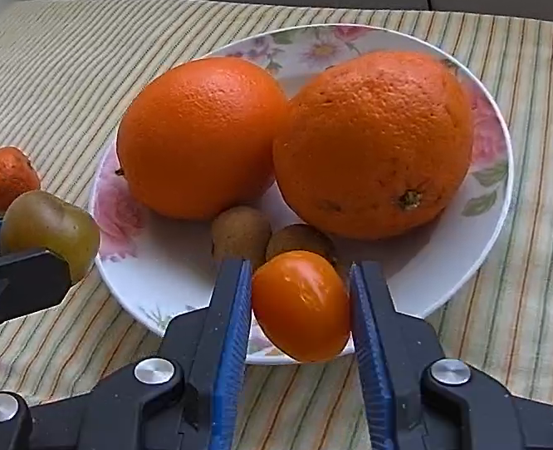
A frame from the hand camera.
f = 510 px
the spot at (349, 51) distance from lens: 24 cm
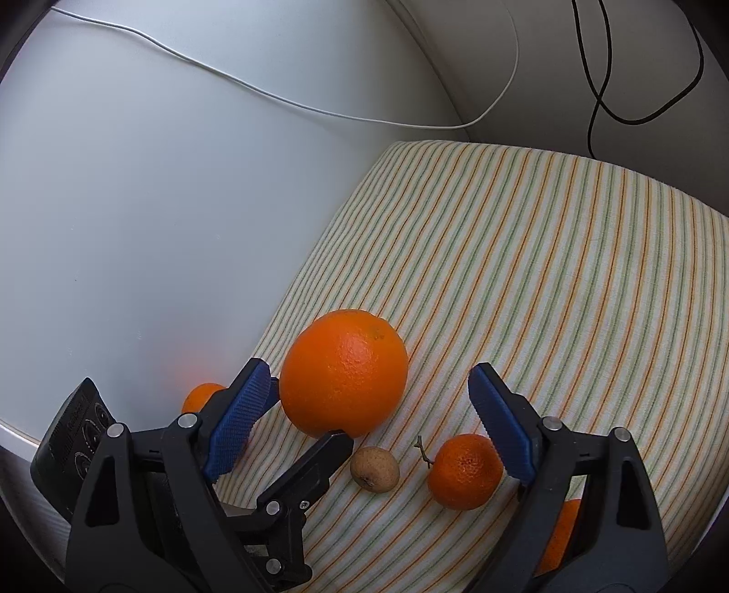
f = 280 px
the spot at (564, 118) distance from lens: 20 cm
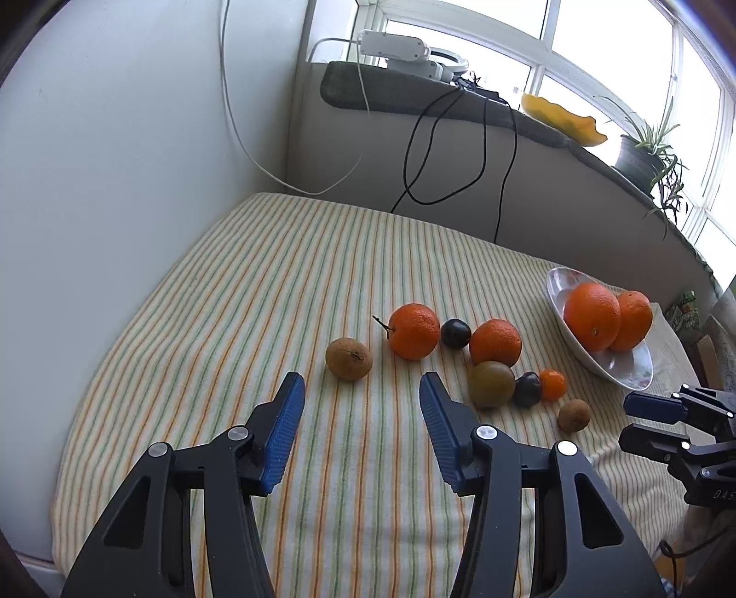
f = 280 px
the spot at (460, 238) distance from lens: 33 cm
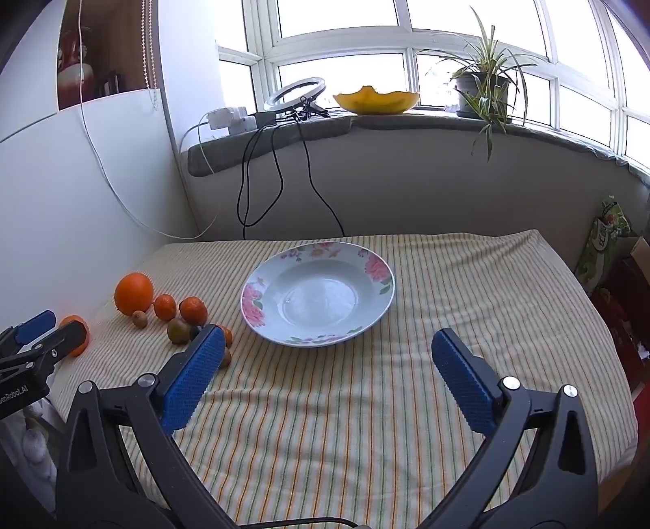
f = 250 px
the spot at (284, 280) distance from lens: 33 cm
